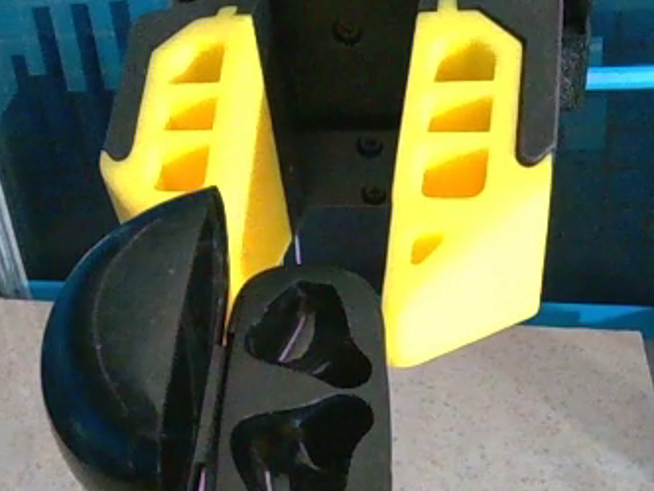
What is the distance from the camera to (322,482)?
0.09 meters

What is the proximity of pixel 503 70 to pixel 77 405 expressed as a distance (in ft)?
0.31

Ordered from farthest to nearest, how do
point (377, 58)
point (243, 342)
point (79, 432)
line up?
point (377, 58), point (243, 342), point (79, 432)

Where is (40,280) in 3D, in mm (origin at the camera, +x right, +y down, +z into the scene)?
(-343, 42, 899)

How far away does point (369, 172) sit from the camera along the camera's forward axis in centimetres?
19.4

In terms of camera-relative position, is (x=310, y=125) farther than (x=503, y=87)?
Yes

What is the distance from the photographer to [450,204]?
12.3cm

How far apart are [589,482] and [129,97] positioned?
0.46m

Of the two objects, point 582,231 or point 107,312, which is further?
point 582,231

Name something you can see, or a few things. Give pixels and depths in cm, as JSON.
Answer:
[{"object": "black charging case", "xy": [292, 424], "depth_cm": 8.7}]

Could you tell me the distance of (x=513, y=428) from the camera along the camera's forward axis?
570 mm

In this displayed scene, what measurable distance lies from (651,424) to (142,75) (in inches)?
20.44

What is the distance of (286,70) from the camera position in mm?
179

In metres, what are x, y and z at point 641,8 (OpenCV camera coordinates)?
(0.250, -0.188, 0.631)

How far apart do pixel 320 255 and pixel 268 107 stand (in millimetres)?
635

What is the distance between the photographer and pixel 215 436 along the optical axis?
0.275ft

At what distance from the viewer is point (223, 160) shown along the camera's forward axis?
13.5 centimetres

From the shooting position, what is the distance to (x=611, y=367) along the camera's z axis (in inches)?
24.77
